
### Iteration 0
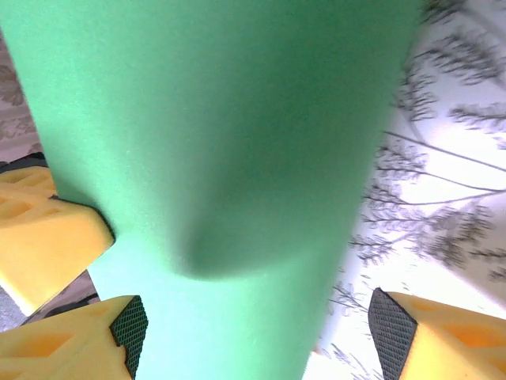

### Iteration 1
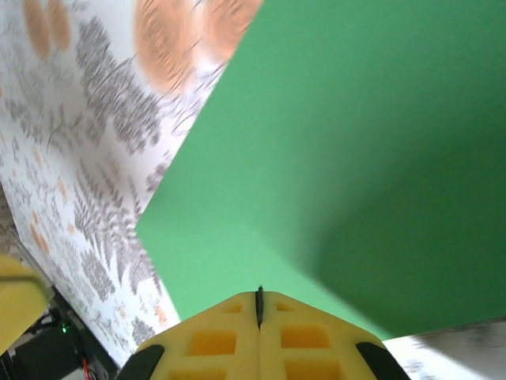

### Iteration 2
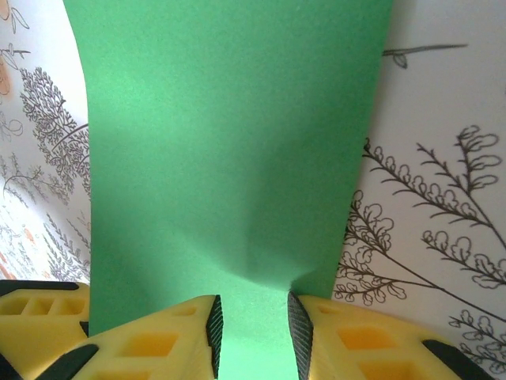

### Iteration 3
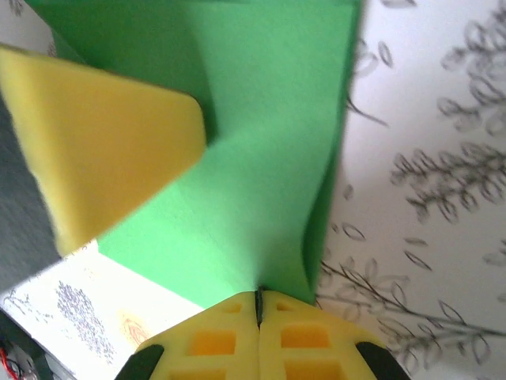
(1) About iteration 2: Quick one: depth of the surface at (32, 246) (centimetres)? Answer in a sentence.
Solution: The image puts the surface at (32, 246) at a depth of 25.1 cm.
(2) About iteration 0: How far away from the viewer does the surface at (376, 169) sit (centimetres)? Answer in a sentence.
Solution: The camera is separated from the surface at (376, 169) by 10.0 cm.
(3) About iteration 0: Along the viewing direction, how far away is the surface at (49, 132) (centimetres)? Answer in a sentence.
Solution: The estimated depth of the surface at (49, 132) from the camera is 9.6 cm.
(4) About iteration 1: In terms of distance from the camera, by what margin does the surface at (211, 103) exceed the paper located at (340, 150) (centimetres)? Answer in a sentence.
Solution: With the paper located at (340, 150) set to zero depth, the surface at (211, 103) sits at 2.9 cm.
